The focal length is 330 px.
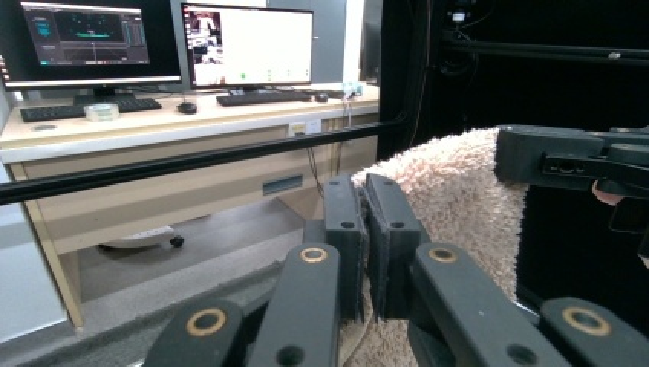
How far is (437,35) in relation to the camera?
124.1 centimetres

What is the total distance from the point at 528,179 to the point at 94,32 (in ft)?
5.180

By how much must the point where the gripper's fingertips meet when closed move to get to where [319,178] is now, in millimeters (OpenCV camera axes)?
(-39, -36, 1552)

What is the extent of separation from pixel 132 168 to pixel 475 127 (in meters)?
1.216

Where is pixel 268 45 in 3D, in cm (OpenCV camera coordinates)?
(-26.8, -66.2, 158.0)

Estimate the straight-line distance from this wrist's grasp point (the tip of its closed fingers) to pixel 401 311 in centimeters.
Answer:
4.2

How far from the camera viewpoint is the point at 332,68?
3.059 m

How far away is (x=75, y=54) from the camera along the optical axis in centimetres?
124.7

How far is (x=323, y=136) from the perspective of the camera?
3.807 ft

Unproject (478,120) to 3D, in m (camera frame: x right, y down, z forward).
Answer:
(0.608, -0.253, 1.313)

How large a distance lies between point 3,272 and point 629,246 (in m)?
1.865

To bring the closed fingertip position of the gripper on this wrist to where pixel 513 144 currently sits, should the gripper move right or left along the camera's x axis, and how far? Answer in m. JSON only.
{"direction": "right", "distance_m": 0.076}

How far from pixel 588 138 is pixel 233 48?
1580mm

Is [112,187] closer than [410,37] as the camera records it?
Yes

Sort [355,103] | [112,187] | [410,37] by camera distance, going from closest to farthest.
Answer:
[112,187] → [410,37] → [355,103]

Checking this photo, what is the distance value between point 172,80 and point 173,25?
226 millimetres

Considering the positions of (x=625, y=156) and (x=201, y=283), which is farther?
(x=201, y=283)

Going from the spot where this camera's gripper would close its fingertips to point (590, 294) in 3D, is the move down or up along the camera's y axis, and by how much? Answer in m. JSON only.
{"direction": "down", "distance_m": 0.351}

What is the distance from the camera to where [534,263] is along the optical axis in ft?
3.913

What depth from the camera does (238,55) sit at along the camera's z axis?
152.7cm

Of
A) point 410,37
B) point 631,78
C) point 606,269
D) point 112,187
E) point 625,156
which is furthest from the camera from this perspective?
point 410,37

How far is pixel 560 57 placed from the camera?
977mm

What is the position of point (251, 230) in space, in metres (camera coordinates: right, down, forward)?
(-0.410, 0.260, 1.863)

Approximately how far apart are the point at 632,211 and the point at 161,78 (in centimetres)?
161.0

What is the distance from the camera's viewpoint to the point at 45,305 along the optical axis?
3.658ft

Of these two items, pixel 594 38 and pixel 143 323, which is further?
pixel 143 323

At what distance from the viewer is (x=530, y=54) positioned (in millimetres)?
1048
